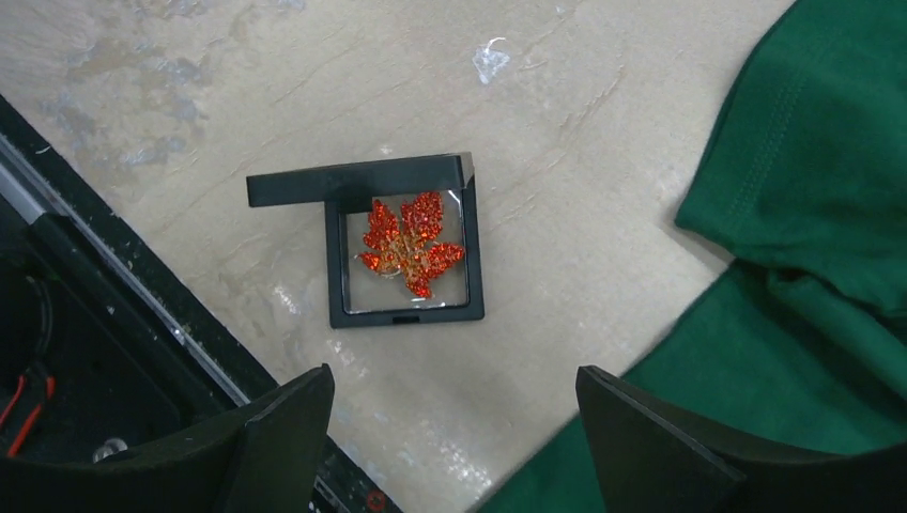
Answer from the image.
hand lateral shift for the brooch near (412, 245): left 1.9 centimeters
the small black square case near (405, 312) distance from fingertips: 7.1 centimeters
remaining stroke from the jaw tips to the brooch near (412, 245): 7.3 centimeters
